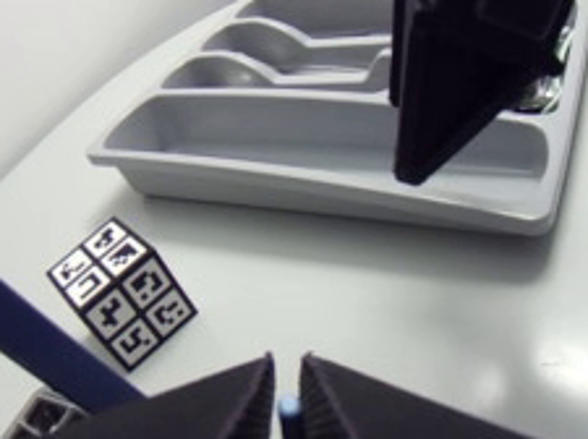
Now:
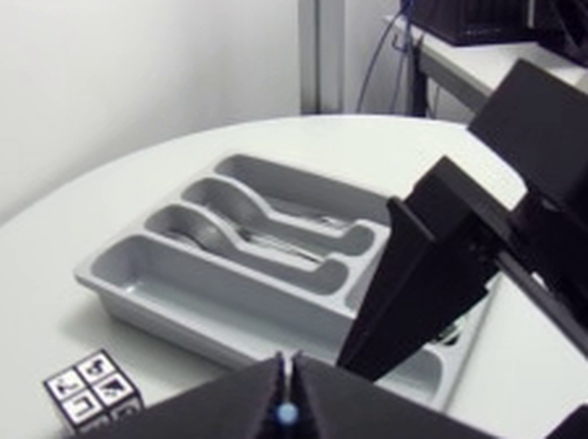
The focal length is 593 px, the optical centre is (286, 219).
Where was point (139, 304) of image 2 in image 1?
[164, 161]
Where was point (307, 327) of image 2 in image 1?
[370, 142]
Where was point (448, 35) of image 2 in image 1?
out of view
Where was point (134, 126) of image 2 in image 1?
[159, 19]
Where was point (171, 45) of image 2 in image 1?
out of view
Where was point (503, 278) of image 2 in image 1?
out of view
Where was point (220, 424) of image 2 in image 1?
on the gripper
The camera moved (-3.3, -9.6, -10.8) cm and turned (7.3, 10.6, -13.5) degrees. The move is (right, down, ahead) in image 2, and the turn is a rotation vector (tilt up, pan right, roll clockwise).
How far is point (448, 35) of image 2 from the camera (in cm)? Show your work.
Match in image 1: out of view, so can't triangulate
Depth by eye ~ 127.5 cm
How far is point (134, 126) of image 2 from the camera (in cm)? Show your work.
Match in image 1: (159, 19)
Lens distortion: too large to triangulate
Depth by eye ~ 93.8 cm
